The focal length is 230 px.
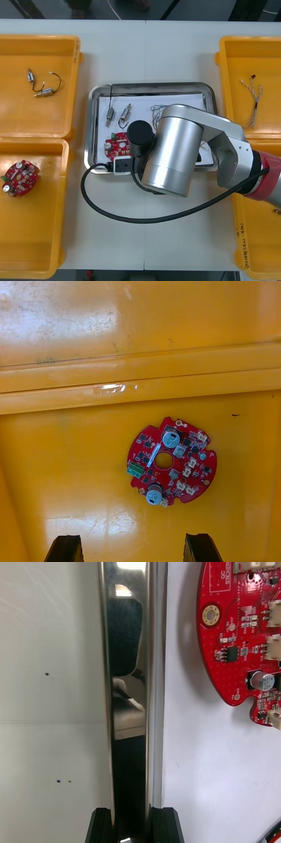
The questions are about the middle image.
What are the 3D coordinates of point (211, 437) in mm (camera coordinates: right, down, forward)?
(75, 17, 243)

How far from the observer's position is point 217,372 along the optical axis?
0.163 m

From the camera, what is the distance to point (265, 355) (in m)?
0.161

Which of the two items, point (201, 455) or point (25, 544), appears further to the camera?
point (25, 544)

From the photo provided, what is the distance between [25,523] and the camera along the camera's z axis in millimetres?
264

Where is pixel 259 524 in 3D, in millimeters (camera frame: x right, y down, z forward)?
(143, 123, 271)

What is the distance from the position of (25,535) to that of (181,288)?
0.317m

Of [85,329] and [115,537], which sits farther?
[115,537]

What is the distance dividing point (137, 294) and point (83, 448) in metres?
0.155

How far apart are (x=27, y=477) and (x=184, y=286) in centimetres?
24.8

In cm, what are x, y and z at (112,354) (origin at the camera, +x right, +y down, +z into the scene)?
(-2.7, -6.3, 22.0)

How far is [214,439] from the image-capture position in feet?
0.797

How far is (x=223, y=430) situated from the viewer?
24.1cm

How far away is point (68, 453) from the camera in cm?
24.3

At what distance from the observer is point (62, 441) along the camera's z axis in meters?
0.239

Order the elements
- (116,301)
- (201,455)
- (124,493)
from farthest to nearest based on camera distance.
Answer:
(124,493) > (201,455) > (116,301)

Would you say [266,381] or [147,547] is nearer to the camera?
[266,381]

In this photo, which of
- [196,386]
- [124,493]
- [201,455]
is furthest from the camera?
[124,493]

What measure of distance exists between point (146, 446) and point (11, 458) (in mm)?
146

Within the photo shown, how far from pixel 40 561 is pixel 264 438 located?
0.306 m

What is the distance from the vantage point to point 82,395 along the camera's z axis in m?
0.164

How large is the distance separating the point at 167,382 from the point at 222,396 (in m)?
0.093

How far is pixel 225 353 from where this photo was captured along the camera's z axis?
0.526ft
